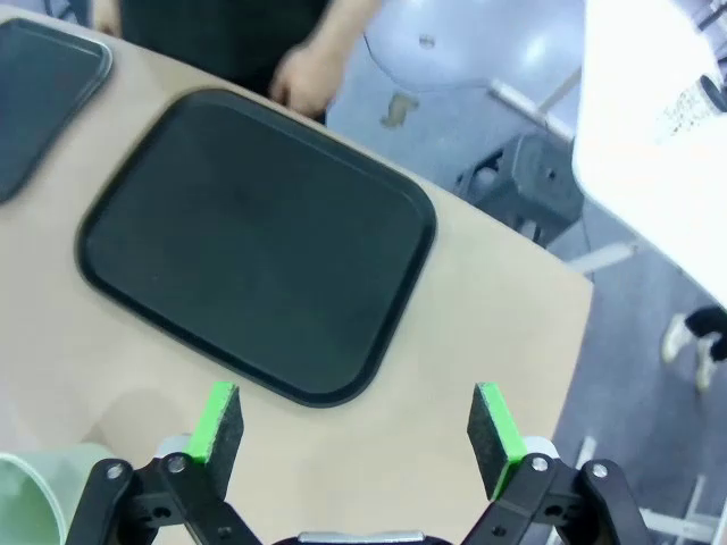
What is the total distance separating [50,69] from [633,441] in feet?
6.991

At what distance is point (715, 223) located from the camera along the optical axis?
0.613m

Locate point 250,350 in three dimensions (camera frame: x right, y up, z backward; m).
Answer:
(-0.111, -0.067, -0.385)

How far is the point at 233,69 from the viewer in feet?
1.534

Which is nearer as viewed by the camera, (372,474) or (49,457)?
(49,457)

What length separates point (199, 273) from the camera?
0.391 metres

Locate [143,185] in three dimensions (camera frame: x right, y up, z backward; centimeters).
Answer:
(-24.1, 10.5, -39.6)

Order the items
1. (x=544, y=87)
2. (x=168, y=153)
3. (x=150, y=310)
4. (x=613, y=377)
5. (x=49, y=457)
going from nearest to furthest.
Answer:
(x=49, y=457) → (x=150, y=310) → (x=168, y=153) → (x=613, y=377) → (x=544, y=87)

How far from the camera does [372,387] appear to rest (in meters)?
0.407

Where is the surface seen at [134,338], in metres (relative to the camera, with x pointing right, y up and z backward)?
(-0.230, -0.057, -0.364)

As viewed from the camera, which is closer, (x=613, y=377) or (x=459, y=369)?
(x=459, y=369)

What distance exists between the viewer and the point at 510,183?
3.554ft

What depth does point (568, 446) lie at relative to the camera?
134.1 cm

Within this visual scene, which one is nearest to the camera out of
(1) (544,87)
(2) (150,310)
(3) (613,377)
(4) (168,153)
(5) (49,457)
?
(5) (49,457)

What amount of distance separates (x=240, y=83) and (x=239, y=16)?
102mm

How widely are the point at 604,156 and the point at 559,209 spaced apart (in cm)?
54.8

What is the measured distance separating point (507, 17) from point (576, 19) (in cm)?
63.5

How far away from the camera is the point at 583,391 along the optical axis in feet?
4.583

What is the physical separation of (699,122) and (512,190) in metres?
0.608

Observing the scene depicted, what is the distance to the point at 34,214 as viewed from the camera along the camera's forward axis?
1.183ft

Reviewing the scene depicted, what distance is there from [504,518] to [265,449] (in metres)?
0.343

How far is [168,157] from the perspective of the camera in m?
0.409
